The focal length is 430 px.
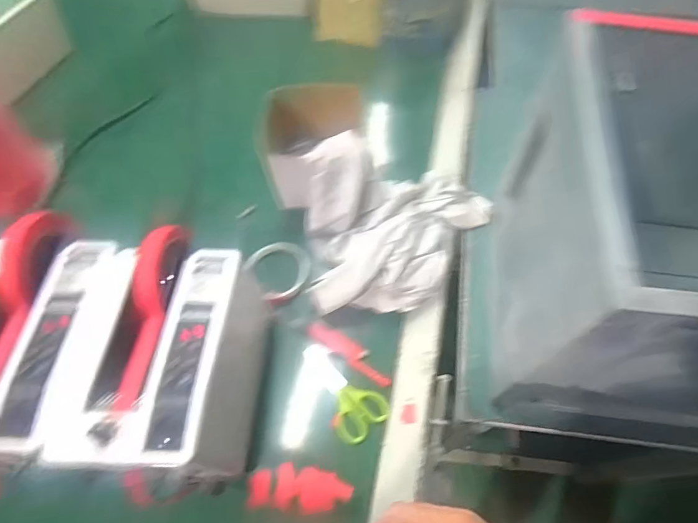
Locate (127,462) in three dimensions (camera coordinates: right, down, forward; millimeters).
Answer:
(-185, 171, 387)

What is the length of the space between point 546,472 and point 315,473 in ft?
2.721

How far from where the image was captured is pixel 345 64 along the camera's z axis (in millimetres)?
964

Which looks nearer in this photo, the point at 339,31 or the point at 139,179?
the point at 139,179

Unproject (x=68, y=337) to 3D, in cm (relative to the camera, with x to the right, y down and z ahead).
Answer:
(-27.0, 7.4, 45.0)

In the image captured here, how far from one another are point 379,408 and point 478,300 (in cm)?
19.8

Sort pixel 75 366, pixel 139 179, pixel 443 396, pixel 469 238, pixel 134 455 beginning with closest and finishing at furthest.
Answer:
pixel 134 455 < pixel 75 366 < pixel 443 396 < pixel 469 238 < pixel 139 179

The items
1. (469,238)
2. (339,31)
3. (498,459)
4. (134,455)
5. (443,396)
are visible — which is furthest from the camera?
(498,459)

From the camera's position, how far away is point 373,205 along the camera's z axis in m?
0.607

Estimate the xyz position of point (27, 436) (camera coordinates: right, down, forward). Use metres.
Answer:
(-0.282, 0.155, 0.414)

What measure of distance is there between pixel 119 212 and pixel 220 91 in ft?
1.008

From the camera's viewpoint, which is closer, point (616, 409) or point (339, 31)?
point (616, 409)

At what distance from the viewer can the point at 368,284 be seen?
545 mm

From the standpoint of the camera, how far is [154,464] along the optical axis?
386mm

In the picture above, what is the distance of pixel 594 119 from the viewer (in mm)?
315

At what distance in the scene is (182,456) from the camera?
38.2 cm

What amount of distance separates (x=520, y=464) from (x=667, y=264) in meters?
0.652

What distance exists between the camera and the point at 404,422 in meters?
0.500

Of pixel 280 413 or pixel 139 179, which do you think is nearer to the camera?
pixel 280 413

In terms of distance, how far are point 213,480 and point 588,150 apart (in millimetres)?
463

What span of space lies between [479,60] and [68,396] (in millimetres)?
812

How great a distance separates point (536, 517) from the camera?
1.049 metres

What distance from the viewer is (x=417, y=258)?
1.780 feet
